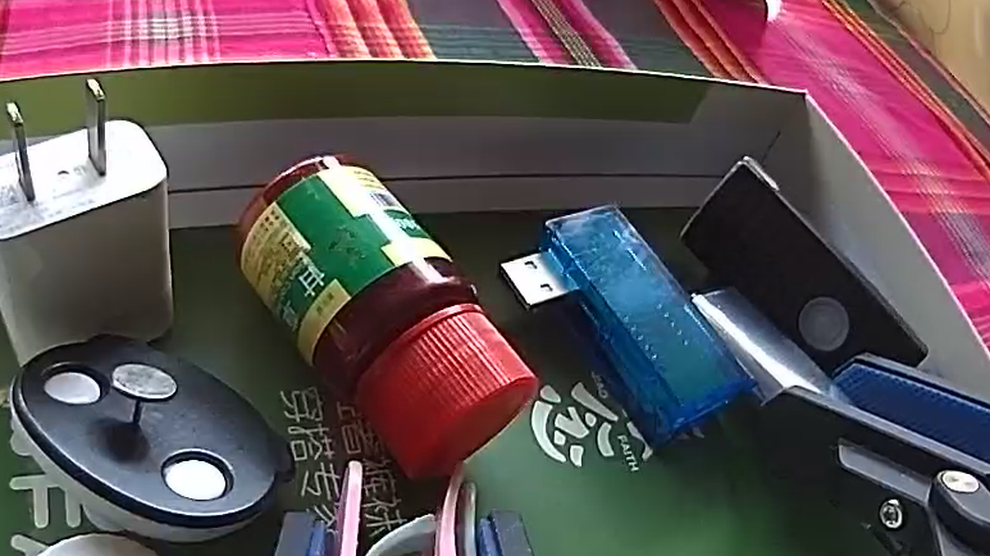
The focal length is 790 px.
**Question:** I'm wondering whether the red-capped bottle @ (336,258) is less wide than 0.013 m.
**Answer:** Nope

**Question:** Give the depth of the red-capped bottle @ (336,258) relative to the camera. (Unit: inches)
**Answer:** 5.2 in

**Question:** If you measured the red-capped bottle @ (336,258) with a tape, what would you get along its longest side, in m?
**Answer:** 0.059 m

